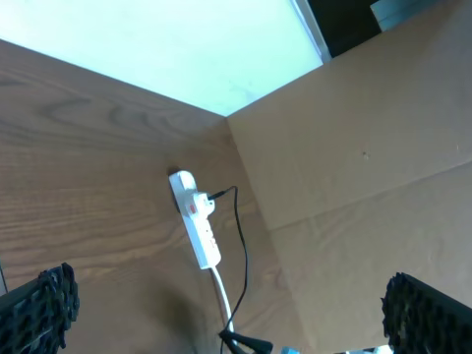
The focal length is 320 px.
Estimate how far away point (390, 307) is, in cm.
9.4
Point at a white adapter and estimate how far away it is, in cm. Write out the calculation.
Position in the image: (197, 206)
Endpoints: (183, 170), (217, 263)
Apparent size = √((217 - 183)² + (263 - 170)²) = 99 px
Physical size ≈ 20.5 cm
Distance = focal length · physical size / apparent size = 320 · 20.5 / 99 = 66.3 cm
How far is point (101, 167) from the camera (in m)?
0.512
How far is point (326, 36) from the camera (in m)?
0.904
